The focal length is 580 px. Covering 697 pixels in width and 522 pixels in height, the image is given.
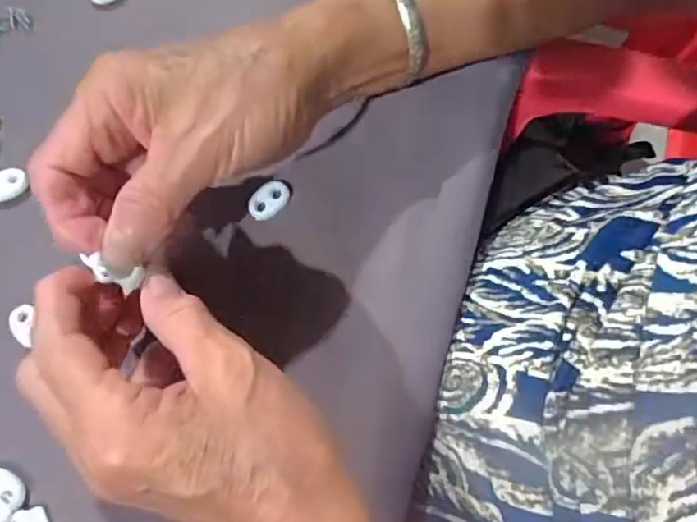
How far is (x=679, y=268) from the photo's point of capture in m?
0.230

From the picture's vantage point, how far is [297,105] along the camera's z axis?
23.2 centimetres

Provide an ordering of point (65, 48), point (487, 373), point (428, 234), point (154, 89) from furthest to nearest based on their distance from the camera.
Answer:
1. point (65, 48)
2. point (428, 234)
3. point (487, 373)
4. point (154, 89)

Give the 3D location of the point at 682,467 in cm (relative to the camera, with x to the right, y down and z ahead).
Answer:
(10.6, 6.6, 19.1)

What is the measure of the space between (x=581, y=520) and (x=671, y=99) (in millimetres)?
257

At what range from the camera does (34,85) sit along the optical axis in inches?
23.43

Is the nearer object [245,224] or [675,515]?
[675,515]

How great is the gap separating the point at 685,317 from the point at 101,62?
23.4cm

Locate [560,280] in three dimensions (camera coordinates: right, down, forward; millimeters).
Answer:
(100, 9, 282)

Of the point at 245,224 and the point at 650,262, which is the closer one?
the point at 650,262

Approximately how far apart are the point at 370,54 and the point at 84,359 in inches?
6.70

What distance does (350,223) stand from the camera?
0.997 feet

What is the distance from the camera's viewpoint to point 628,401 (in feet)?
0.748

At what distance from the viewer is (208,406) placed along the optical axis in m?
0.190

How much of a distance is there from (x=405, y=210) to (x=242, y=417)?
0.514 feet

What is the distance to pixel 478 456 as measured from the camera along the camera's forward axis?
271 millimetres

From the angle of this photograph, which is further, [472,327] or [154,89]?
[472,327]

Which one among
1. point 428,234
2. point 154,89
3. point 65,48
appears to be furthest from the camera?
point 65,48

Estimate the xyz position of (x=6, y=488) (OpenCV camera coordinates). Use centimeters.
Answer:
(-15.2, 10.1, 24.8)

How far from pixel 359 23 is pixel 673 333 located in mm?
171

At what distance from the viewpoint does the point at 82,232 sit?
0.711ft

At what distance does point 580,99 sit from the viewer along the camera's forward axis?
0.380 metres

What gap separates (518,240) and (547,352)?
0.261 feet
